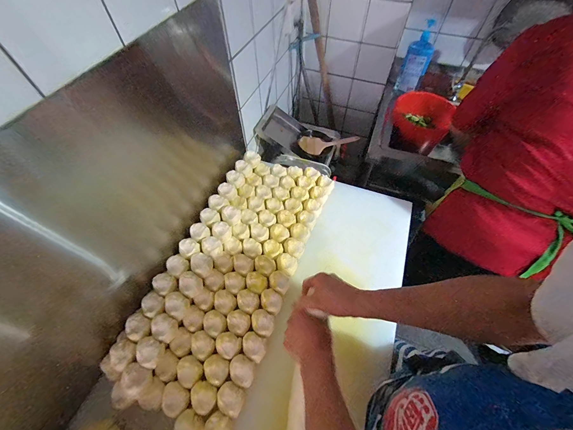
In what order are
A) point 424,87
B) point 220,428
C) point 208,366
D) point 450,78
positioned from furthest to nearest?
point 424,87, point 450,78, point 208,366, point 220,428

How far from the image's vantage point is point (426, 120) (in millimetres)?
1233

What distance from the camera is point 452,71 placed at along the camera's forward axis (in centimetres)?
121.4

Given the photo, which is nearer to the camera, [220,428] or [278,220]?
[220,428]

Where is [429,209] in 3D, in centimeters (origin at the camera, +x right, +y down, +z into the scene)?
(66.9, -2.6, 119.0)

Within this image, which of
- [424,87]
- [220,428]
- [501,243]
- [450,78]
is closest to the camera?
[220,428]

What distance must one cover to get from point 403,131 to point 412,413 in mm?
1155

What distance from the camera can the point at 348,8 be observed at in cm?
100.4

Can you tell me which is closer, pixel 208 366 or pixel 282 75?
pixel 208 366

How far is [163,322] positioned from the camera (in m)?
0.559

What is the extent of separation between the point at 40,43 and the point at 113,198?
0.425m

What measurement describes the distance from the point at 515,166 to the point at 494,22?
85.2 cm

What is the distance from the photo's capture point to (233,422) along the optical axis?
50.0 centimetres

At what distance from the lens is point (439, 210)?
2.706 ft

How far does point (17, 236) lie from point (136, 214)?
26.9cm

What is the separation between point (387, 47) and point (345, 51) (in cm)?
17.9

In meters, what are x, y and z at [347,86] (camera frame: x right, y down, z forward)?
(0.296, -0.622, 1.231)

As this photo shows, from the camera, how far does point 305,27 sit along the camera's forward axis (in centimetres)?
106.0

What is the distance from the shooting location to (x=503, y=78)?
69.5 cm

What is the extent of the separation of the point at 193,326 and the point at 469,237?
0.755 m

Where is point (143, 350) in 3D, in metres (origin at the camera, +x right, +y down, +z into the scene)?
(-0.299, 0.282, 0.531)

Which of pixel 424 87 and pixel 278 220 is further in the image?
pixel 424 87

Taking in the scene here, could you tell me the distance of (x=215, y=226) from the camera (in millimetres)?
700
